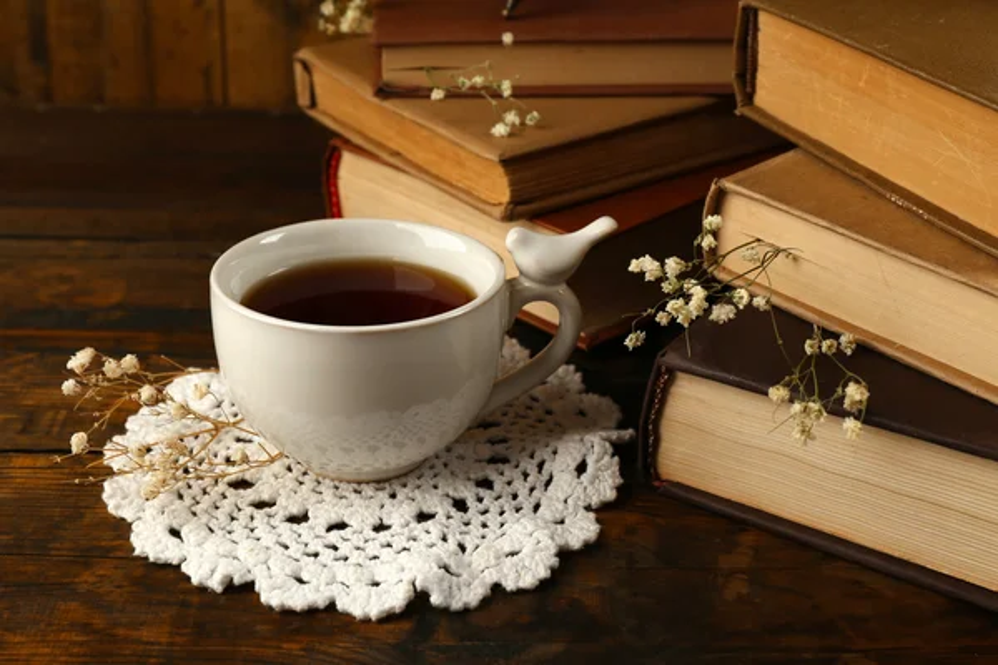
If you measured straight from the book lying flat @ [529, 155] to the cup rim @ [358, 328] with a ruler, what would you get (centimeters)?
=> About 15.4 cm
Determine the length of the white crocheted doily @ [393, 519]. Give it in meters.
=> About 0.157 m
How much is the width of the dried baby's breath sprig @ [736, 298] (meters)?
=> About 0.062 m
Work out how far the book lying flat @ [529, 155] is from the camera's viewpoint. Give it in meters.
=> About 0.705 m
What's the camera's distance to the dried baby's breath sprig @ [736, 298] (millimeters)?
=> About 622 mm
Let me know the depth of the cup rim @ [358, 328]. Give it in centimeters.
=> About 57.7 cm
